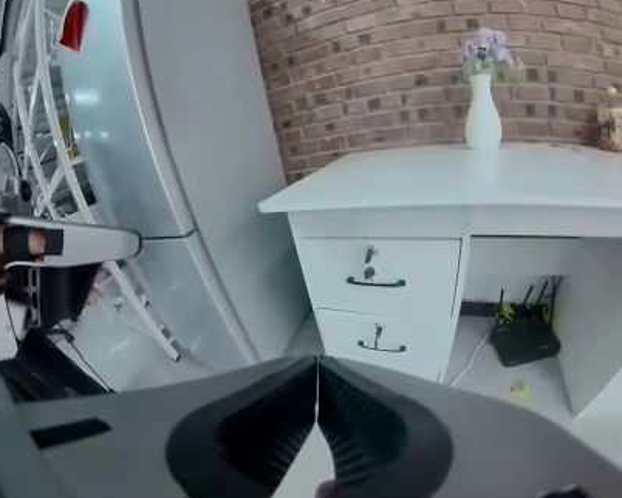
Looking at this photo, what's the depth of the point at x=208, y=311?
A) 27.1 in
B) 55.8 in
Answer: A)
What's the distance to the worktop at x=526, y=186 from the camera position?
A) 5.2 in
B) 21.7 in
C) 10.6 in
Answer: C)
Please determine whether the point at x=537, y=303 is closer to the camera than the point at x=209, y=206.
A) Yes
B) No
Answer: B)
